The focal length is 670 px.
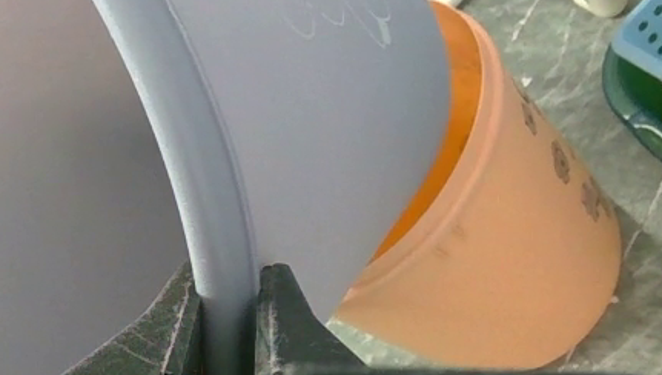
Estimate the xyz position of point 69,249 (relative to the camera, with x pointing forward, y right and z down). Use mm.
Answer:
(261, -106, 25)

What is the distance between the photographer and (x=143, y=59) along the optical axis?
11.3 cm

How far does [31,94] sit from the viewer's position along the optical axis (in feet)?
0.848

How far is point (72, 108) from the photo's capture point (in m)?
0.265

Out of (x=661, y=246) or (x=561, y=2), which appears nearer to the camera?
(x=661, y=246)

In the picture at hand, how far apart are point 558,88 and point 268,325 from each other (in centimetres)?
63.7

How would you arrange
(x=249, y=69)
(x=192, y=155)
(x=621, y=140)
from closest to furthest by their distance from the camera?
(x=192, y=155) → (x=249, y=69) → (x=621, y=140)

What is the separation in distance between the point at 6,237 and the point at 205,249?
17.5 cm

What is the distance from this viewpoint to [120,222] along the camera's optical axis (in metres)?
0.267

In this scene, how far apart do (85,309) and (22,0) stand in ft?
0.393

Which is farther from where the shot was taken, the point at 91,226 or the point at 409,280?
the point at 409,280

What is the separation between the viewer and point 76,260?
0.260 metres

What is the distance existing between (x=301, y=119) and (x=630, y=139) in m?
0.522

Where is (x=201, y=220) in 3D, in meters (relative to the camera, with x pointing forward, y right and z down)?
(0.119, -0.023, 0.006)

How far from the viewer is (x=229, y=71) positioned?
0.131m

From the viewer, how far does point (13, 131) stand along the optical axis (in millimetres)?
260

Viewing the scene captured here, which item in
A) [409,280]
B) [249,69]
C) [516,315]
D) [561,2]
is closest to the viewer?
[249,69]

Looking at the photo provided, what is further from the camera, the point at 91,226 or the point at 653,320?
the point at 653,320

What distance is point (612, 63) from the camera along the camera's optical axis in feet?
1.741

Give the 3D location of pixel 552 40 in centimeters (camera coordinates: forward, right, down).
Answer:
(72.1, 22.8, -15.3)

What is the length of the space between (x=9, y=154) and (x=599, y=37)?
591 mm

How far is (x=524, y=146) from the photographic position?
0.402m

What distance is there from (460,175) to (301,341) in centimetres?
29.3
